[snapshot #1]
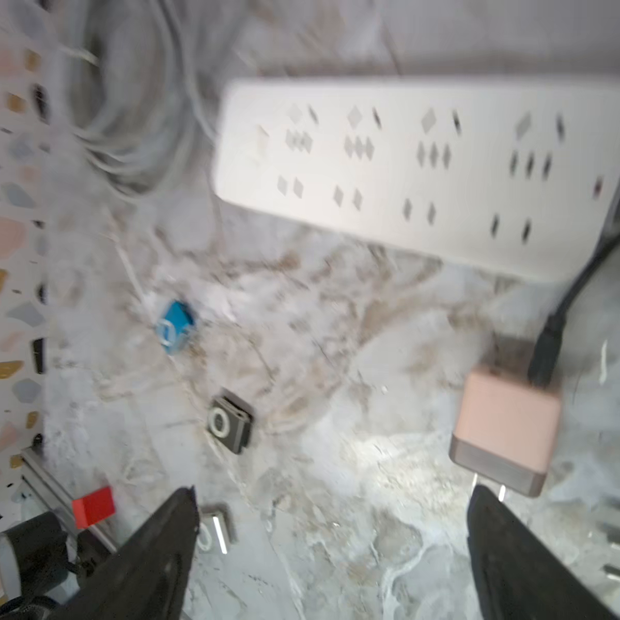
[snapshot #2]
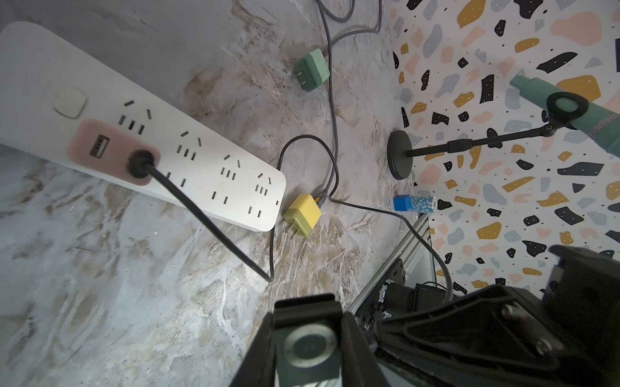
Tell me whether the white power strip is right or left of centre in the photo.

left

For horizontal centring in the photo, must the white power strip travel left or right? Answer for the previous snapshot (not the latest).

left

